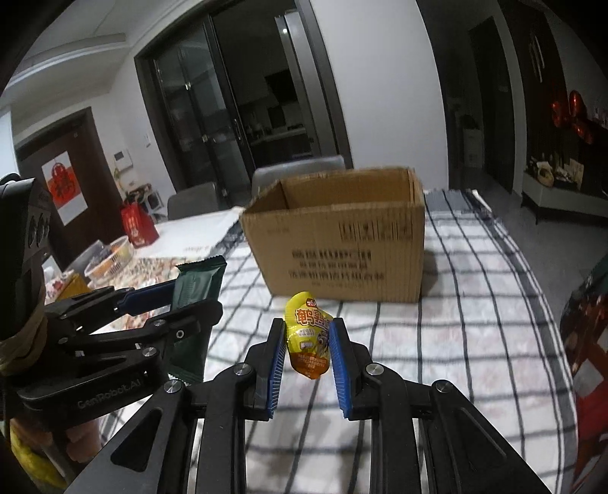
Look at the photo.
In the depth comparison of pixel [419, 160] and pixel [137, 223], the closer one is pixel [137, 223].
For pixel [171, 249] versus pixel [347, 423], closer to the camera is pixel [347, 423].
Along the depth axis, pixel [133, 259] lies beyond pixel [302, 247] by 18.1 inches.
